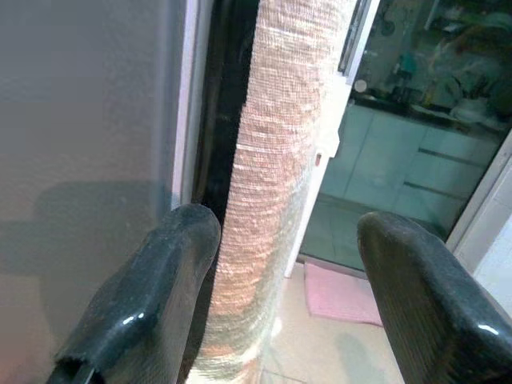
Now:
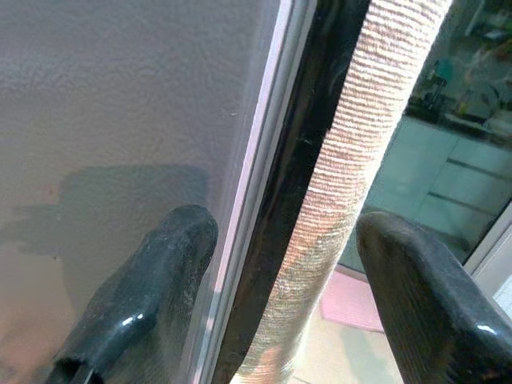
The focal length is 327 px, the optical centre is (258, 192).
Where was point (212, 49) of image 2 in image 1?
[131, 41]
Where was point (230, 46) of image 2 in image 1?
[148, 37]
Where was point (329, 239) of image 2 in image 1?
[264, 218]
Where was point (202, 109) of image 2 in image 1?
[130, 102]
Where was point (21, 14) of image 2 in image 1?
out of view
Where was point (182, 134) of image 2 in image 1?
[114, 129]
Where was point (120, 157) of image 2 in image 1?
[57, 157]
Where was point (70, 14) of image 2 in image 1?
out of view
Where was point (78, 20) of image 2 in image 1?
out of view
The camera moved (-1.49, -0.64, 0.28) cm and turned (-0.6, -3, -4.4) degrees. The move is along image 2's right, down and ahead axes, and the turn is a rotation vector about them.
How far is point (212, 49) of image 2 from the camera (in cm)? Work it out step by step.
In image 1: (131, 41)
Lens distortion: small
With the camera's turn undone = (131, 41) rotated by (0.6, 3, 4.4) degrees = (162, 31)
Shift in x = 162 - 212 = -50 px
Pixels from centre = 162 - 258 = -96 px
Depth = (focal length * move right - pixels from centre * move ahead) / shift = (327 * (-1.49) - (-96) * 0.28) / (-50) = (-487.23 - (-26.88)) / (-50) = -460.35 / (-50) = 9.2 cm
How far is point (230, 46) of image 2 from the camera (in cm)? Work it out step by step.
In image 1: (148, 37)
Lens distortion: small
With the camera's turn undone = (148, 37) rotated by (0.6, 3, 4.4) degrees = (178, 28)
Shift in x = 178 - 230 = -52 px
Pixels from centre = 178 - 258 = -80 px
Depth = (focal length * move right - pixels from centre * move ahead) / shift = (327 * (-1.49) - (-80) * 0.28) / (-52) = (-487.23 - (-22.4)) / (-52) = -464.83 / (-52) = 8.9 cm
